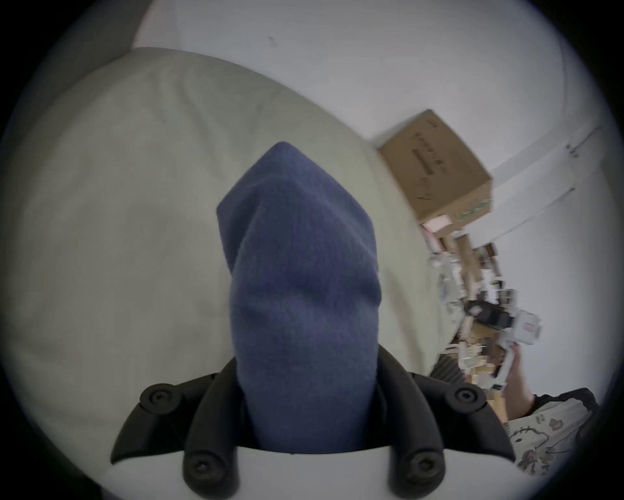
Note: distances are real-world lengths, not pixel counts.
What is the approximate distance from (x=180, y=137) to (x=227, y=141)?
0.082 meters

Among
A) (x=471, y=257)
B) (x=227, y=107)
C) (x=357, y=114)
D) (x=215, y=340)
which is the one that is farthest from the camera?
(x=471, y=257)

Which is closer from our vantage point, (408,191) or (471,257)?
(408,191)

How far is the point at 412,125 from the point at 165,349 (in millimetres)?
1446

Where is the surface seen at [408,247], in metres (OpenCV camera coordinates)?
(0.336, -0.011, 0.588)

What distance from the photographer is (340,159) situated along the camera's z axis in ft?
1.716

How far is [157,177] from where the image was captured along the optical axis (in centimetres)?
16.3

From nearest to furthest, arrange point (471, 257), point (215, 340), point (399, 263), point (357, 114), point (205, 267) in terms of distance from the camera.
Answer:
point (215, 340), point (205, 267), point (399, 263), point (357, 114), point (471, 257)

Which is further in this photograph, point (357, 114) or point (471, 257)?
point (471, 257)

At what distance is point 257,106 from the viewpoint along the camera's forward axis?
0.375 meters

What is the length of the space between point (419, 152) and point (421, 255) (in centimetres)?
67.9

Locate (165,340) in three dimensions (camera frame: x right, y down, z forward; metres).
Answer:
(-0.133, 0.082, 0.120)

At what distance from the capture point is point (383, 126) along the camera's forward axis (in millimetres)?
930

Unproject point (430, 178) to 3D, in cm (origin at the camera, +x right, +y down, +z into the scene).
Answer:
(66.0, -40.0, 84.3)

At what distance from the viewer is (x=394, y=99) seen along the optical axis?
739 mm

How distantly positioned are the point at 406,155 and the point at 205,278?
1.231m

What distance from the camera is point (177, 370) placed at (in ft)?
0.375

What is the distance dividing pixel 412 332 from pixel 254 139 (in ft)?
1.825

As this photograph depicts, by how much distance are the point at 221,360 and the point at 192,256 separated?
10.9 cm

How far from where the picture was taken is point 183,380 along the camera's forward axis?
11.4 cm

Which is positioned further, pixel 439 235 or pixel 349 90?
pixel 439 235

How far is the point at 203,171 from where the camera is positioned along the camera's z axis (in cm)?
21.1

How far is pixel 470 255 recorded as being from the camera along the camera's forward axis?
4.669 feet
